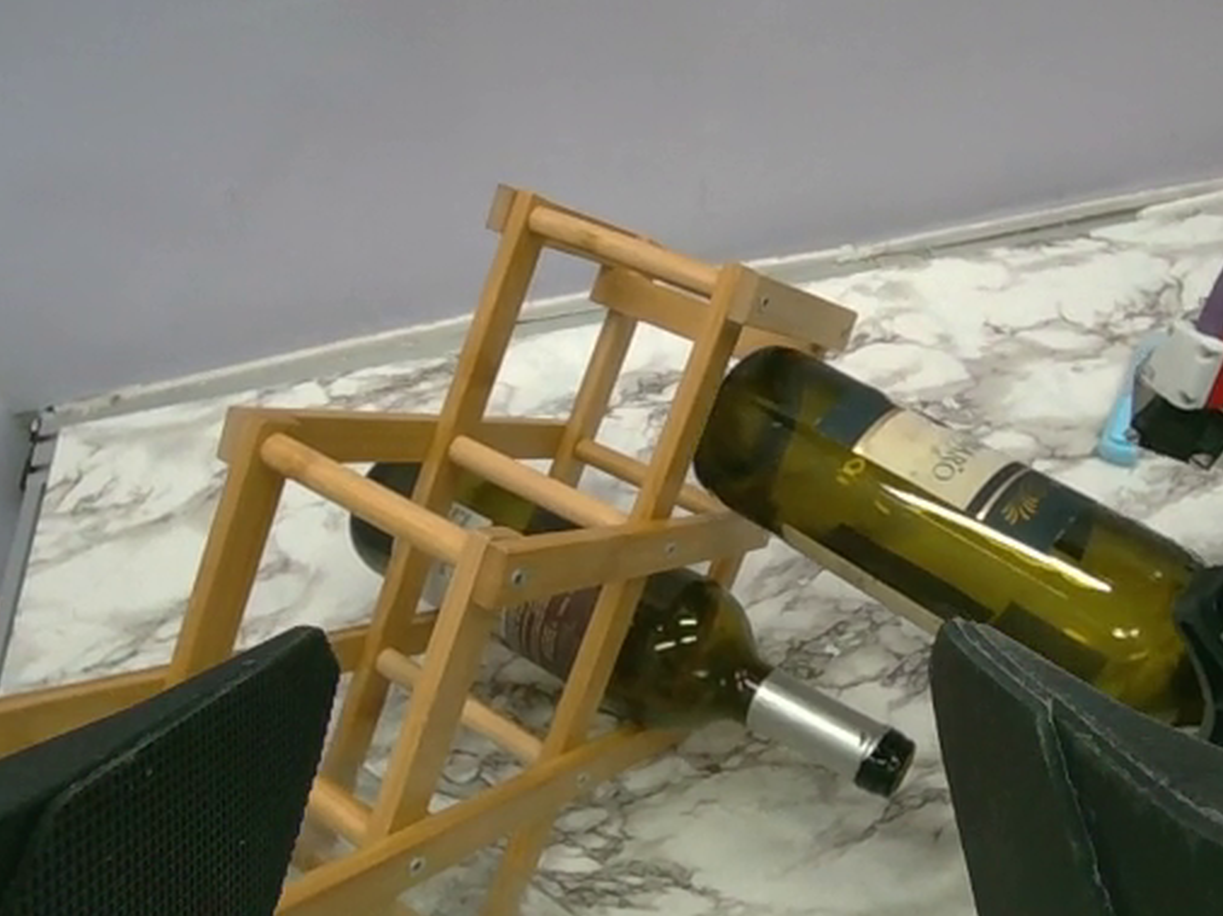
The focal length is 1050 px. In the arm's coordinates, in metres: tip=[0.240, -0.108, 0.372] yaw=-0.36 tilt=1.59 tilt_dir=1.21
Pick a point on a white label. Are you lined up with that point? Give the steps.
White label: pixel (909, 445)
Going straight down, the gripper lands: below the picture
Offset right in the picture ≈ 0.087 m
Offset up in the picture ≈ 0.193 m
Picture right, in the arm's axes = (cos(yaw), sin(yaw)) = (cos(-0.36), sin(-0.36)) = (0.936, -0.352)
Picture up, in the arm's axes = (-sin(yaw), cos(yaw)) = (0.352, 0.936)
Move = offset right * picture right + offset up * picture up = 0.087 * (0.936, -0.352) + 0.193 * (0.352, 0.936) = (0.149, 0.150) m
Goal = tip + move = (0.240, -0.108) + (0.149, 0.150) = (0.389, 0.042) m
Length of the move = sqrt(0.149^2 + 0.150^2) = 0.211 m
Lined up (within 0.02 m)? 0.211 >= 0.02, so no
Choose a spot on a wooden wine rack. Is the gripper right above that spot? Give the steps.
Wooden wine rack: pixel (733, 308)
Going straight down, the gripper lands: below the picture
Offset right in the picture ≈ 0.023 m
Offset up in the picture ≈ 0.235 m
Picture right, in the arm's axes = (cos(yaw), sin(yaw)) = (cos(-0.36), sin(-0.36)) = (0.936, -0.352)
Picture up, in the arm's axes = (-sin(yaw), cos(yaw)) = (0.352, 0.936)
Move = offset right * picture right + offset up * picture up = 0.023 * (0.936, -0.352) + 0.235 * (0.352, 0.936) = (0.104, 0.212) m
Goal = tip + move = (0.240, -0.108) + (0.104, 0.212) = (0.344, 0.104) m
Length of the move = sqrt(0.104^2 + 0.212^2) = 0.236 m
Lined up (within 0.02 m)? 0.236 >= 0.02, so no
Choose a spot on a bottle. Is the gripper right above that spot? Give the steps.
Bottle: pixel (917, 513)
Going straight down, the gripper lands: below the picture
Offset right in the picture ≈ 0.086 m
Offset up in the picture ≈ 0.166 m
Picture right, in the arm's axes = (cos(yaw), sin(yaw)) = (cos(-0.36), sin(-0.36)) = (0.936, -0.352)
Picture up, in the arm's axes = (-sin(yaw), cos(yaw)) = (0.352, 0.936)
Move = offset right * picture right + offset up * picture up = 0.086 * (0.936, -0.352) + 0.166 * (0.352, 0.936) = (0.139, 0.125) m
Goal = tip + move = (0.240, -0.108) + (0.139, 0.125) = (0.379, 0.017) m
Length of the move = sqrt(0.139^2 + 0.125^2) = 0.187 m
Lined up (within 0.02 m)? 0.187 >= 0.02, so no
